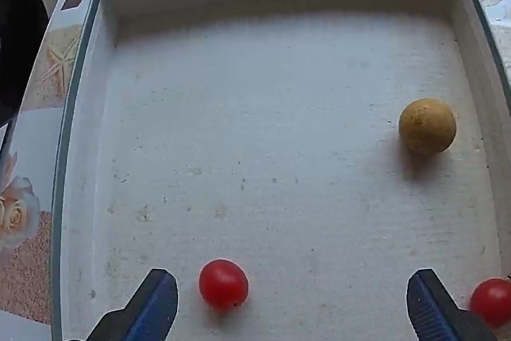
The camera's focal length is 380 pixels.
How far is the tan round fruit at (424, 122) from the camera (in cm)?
16.7
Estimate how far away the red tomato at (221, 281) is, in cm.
16.1
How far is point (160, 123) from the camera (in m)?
0.190
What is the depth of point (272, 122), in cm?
18.6
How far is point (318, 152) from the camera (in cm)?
18.0
